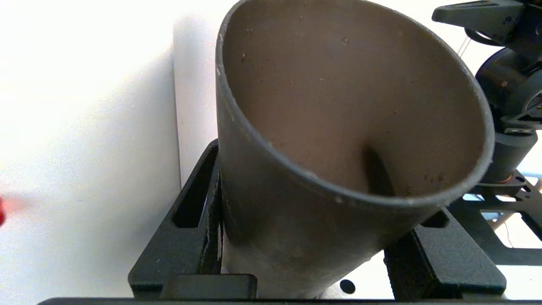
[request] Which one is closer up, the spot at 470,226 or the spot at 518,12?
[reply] the spot at 518,12
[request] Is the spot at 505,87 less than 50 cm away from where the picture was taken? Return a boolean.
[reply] true
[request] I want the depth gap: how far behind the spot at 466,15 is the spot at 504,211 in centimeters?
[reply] roughly 8.7 cm
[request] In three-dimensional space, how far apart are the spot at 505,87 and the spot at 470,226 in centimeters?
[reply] roughly 16.7 cm
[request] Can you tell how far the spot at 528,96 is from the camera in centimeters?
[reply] roughly 29.4 cm
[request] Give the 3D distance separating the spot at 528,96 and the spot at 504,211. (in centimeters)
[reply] roughly 15.0 cm
